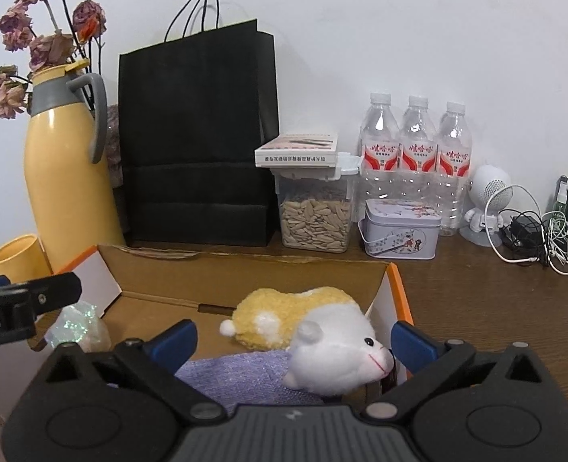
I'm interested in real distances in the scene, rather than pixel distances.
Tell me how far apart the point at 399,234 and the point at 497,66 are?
1.196 feet

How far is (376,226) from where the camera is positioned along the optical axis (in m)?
0.387

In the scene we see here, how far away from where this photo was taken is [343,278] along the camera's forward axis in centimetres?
26.1

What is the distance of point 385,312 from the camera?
22.1 cm

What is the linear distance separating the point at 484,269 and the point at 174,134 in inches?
19.48

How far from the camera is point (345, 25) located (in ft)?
1.300

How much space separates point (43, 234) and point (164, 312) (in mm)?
239

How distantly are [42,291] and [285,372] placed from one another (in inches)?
5.99

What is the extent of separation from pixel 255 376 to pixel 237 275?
119mm

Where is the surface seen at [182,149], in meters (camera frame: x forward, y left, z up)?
(0.420, 0.153, 0.124)

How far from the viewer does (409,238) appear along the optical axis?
0.382m

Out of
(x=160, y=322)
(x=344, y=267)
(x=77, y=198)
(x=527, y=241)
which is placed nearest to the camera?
(x=344, y=267)

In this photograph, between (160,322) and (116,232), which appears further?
(116,232)

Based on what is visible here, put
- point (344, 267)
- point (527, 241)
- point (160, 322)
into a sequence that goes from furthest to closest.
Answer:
point (527, 241) > point (160, 322) > point (344, 267)

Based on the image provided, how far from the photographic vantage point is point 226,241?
453mm

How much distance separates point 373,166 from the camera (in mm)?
435

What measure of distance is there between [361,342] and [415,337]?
56 mm

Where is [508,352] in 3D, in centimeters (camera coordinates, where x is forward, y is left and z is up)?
(6.8, -7.0, -3.6)

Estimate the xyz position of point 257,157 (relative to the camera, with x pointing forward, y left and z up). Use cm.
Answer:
(35.3, 3.2, 8.8)

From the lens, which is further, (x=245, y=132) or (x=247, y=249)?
(x=247, y=249)

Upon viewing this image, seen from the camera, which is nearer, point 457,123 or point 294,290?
point 294,290

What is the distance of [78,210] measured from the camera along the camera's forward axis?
0.342 meters

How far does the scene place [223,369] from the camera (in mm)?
183
